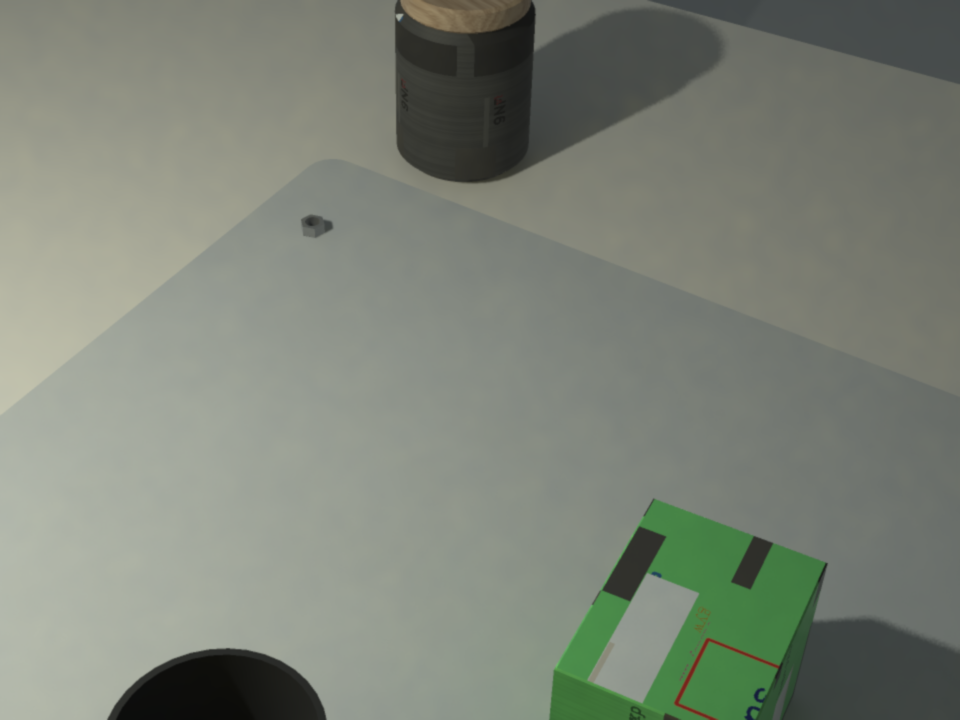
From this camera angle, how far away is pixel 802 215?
37.46 inches

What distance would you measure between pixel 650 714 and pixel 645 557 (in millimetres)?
73

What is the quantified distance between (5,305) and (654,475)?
37.1cm

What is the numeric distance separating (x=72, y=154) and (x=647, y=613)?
542 millimetres

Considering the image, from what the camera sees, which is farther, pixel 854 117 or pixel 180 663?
pixel 854 117

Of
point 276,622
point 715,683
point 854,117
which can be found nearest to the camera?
point 715,683

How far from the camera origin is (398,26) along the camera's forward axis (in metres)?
0.92

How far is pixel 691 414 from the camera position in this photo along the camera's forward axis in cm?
81.7

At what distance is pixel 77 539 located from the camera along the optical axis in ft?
2.44

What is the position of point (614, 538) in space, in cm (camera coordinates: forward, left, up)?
(75.1, -6.4, -8.5)

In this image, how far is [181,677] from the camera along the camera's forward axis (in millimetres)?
593

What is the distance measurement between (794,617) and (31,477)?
38.3cm

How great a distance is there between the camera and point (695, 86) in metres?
1.06

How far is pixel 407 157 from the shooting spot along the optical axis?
3.182ft

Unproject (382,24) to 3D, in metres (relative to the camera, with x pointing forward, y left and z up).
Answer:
(1.109, 0.069, 0.237)

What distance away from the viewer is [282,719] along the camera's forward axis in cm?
60.1

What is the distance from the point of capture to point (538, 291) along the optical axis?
0.89 metres

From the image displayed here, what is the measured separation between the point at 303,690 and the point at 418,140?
451mm

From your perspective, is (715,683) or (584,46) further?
(584,46)

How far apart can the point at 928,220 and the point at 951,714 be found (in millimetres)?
367

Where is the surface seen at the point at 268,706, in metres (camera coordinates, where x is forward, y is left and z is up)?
(0.602, 0.081, -0.133)

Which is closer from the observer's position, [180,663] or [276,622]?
[180,663]

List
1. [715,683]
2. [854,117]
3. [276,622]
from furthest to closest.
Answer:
[854,117] → [276,622] → [715,683]
